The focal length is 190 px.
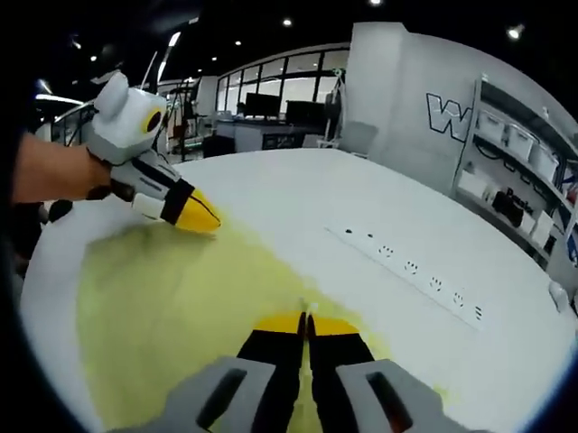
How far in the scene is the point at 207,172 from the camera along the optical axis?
15.75 inches

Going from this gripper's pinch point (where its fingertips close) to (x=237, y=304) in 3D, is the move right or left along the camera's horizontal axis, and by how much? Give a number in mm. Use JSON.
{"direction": "left", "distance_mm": 62}

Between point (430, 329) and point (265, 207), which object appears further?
point (265, 207)

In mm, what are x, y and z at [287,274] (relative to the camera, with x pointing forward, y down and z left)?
(181, 47, 12)

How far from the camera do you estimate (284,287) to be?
166 mm

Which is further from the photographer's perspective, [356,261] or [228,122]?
[228,122]

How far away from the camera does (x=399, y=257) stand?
9.05 inches

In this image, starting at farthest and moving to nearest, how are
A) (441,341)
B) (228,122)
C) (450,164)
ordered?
(228,122) > (450,164) > (441,341)

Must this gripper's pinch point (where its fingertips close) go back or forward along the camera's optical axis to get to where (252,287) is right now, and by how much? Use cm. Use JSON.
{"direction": "forward", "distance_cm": 3.1}

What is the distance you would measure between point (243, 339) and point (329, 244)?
0.153m

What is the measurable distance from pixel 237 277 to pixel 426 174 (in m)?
2.402

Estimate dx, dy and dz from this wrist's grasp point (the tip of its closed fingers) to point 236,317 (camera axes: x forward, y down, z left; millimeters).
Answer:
(2, 15, 60)

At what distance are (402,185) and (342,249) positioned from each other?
17.77 inches

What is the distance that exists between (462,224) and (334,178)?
0.383 meters

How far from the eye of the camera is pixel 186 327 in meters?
0.110

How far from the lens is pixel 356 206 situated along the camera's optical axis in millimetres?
342

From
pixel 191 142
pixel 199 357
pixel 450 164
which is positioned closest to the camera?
pixel 199 357

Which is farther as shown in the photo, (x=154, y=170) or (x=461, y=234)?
(x=461, y=234)

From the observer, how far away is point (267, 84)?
3722mm

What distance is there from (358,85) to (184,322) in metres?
2.621

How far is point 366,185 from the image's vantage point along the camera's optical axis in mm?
462

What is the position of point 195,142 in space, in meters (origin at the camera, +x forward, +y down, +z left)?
(3.154, -1.679, 2.095)

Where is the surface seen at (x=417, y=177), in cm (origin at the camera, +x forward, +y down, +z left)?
(194.6, -59.7, -142.9)

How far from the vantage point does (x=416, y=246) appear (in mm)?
256

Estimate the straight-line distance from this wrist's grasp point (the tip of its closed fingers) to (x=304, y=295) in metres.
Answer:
0.036

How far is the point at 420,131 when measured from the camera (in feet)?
5.672

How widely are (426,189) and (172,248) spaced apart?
747 mm
